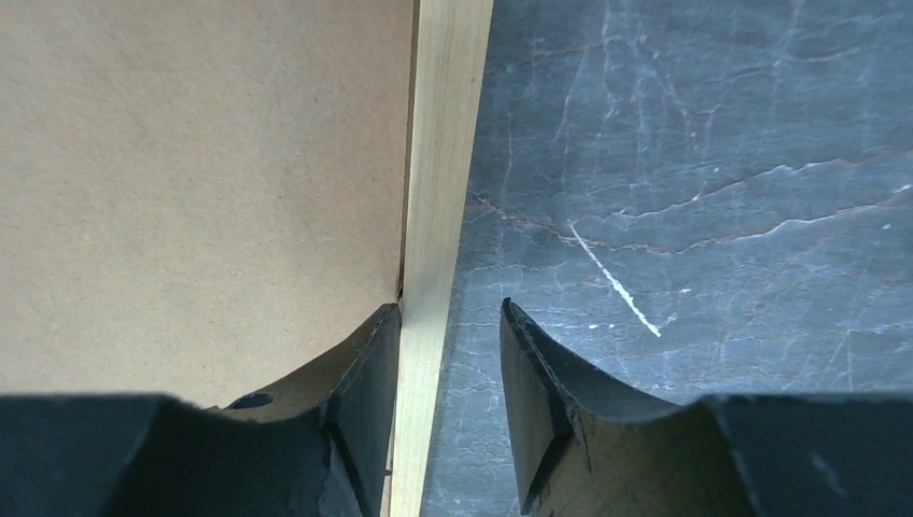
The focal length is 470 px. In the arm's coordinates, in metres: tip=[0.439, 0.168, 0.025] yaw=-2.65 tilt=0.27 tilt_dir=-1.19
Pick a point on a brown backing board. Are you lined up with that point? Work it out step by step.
Brown backing board: pixel (204, 117)
Spot straight below the gripper: (448, 296)
Gap right in the image ≈ -0.063 m
Gap up in the image ≈ 0.060 m
Image right, in the arm's axes = (cos(yaw), sin(yaw)) = (cos(-2.65), sin(-2.65)) = (-0.882, -0.472)
Image up, in the arm's axes = (-sin(yaw), cos(yaw)) = (0.472, -0.882)
Move = gap right · image right + gap up · image up = -0.063 · (-0.882, -0.472) + 0.060 · (0.472, -0.882) = (0.084, -0.023) m
Goal = tip + move = (0.439, 0.168) + (0.084, -0.023) = (0.523, 0.145) m
Length of the move = √(0.084² + (-0.023)²) = 0.087 m
Lined up (within 0.02 m)? 0.087 ≥ 0.02, so no
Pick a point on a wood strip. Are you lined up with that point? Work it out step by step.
Wood strip: pixel (448, 65)
Spot straight below the gripper: (448, 296)
Gap right in the image ≈ 0.001 m
Gap up in the image ≈ 0.073 m
Image right, in the arm's axes = (cos(yaw), sin(yaw)) = (cos(-2.65), sin(-2.65)) = (-0.882, -0.472)
Image up, in the arm's axes = (-sin(yaw), cos(yaw)) = (0.472, -0.882)
Move = gap right · image right + gap up · image up = 0.001 · (-0.882, -0.472) + 0.073 · (0.472, -0.882) = (0.034, -0.065) m
Goal = tip + move = (0.439, 0.168) + (0.034, -0.065) = (0.473, 0.103) m
Length of the move = √(0.034² + (-0.065)²) = 0.073 m
Lined up (within 0.02 m)? 0.073 ≥ 0.02, so no
